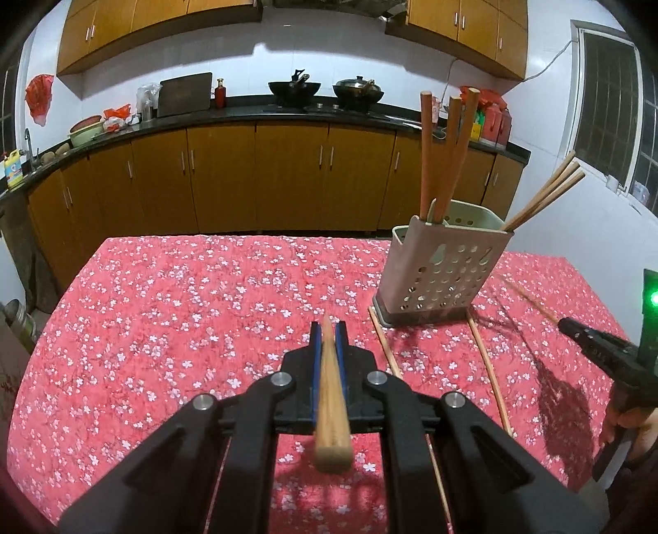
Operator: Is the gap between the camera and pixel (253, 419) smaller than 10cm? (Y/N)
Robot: Y
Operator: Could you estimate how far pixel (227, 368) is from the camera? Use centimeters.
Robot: roughly 22.3cm
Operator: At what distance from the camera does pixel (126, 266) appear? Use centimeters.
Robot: roughly 31.1cm
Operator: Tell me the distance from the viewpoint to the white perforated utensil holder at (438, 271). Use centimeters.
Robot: roughly 24.4cm
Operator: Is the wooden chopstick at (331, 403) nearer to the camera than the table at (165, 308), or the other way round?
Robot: the wooden chopstick
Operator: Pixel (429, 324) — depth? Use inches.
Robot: roughly 11.7in
